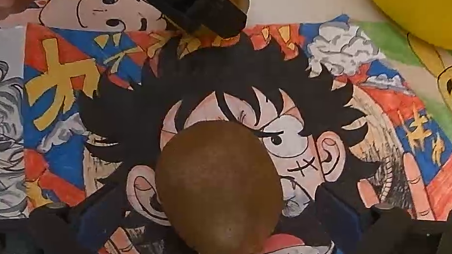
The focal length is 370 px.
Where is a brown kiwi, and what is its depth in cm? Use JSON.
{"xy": [217, 181], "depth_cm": 14.5}
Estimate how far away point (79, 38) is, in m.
0.225
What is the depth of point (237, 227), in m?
0.141
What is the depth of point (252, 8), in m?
0.293
